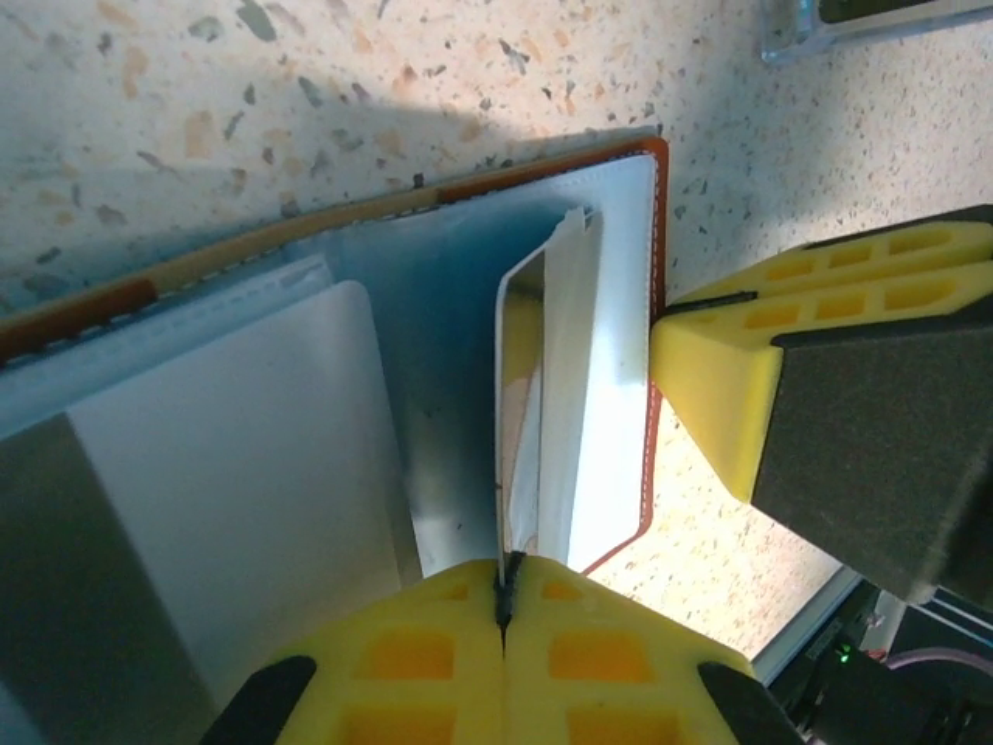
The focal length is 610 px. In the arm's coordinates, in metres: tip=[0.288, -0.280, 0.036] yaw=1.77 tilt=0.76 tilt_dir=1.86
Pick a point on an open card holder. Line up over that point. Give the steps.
Open card holder: pixel (613, 311)
Going straight down, the gripper lands at: (425, 530)
Offset right in the image: about 0.051 m
Offset up in the image: about 0.030 m
Image right, in the arm's axes = (cos(yaw), sin(yaw)) = (cos(1.77), sin(1.77)) = (-0.198, 0.980)
Image up, in the arm's axes = (-sin(yaw), cos(yaw)) = (-0.980, -0.198)
Move = offset right * image right + offset up * image up = 0.051 * (-0.198, 0.980) + 0.030 * (-0.980, -0.198) = (-0.039, 0.044) m
Goal = tip + move = (0.288, -0.280) + (-0.039, 0.044) = (0.249, -0.236) m
Distance to move = sqrt((-0.039)^2 + 0.044^2) = 0.059 m
Lined up before moving (within 0.02 m)? 0.059 >= 0.02, so no
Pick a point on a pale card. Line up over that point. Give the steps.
Pale card: pixel (233, 466)
Going straight down, the gripper lands at: (425, 530)
Offset right in the image: about -0.029 m
Offset up in the image: about 0.026 m
Image right, in the arm's axes = (cos(yaw), sin(yaw)) = (cos(1.77), sin(1.77)) = (-0.198, 0.980)
Image up, in the arm's axes = (-sin(yaw), cos(yaw)) = (-0.980, -0.198)
Move = offset right * image right + offset up * image up = -0.029 * (-0.198, 0.980) + 0.026 * (-0.980, -0.198) = (-0.020, -0.034) m
Goal = tip + move = (0.288, -0.280) + (-0.020, -0.034) = (0.268, -0.314) m
Distance to move = sqrt((-0.020)^2 + (-0.034)^2) = 0.039 m
Lined up before moving (within 0.02 m)? 0.039 >= 0.02, so no
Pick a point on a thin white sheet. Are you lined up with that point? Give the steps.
Thin white sheet: pixel (528, 404)
Going straight down, the gripper lands at: (425, 530)
Offset right in the image: about 0.010 m
Offset up in the image: about 0.028 m
Image right, in the arm's axes = (cos(yaw), sin(yaw)) = (cos(1.77), sin(1.77)) = (-0.198, 0.980)
Image up, in the arm's axes = (-sin(yaw), cos(yaw)) = (-0.980, -0.198)
Move = offset right * image right + offset up * image up = 0.010 * (-0.198, 0.980) + 0.028 * (-0.980, -0.198) = (-0.029, 0.004) m
Goal = tip + move = (0.288, -0.280) + (-0.029, 0.004) = (0.259, -0.276) m
Distance to move = sqrt((-0.029)^2 + 0.004^2) = 0.029 m
Lined up (within 0.02 m)? 0.029 >= 0.02, so no
